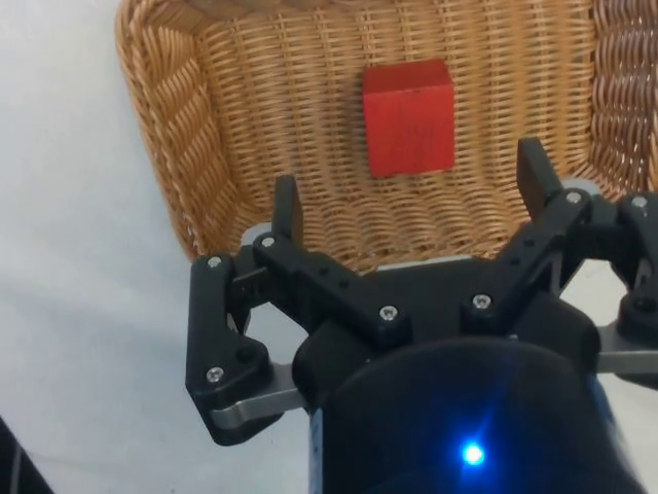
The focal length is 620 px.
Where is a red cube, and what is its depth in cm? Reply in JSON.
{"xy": [407, 97], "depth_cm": 34.6}
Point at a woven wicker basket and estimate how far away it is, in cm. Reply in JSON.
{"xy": [245, 86], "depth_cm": 39.7}
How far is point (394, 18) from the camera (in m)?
0.372
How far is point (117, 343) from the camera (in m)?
0.528
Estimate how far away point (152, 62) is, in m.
0.346
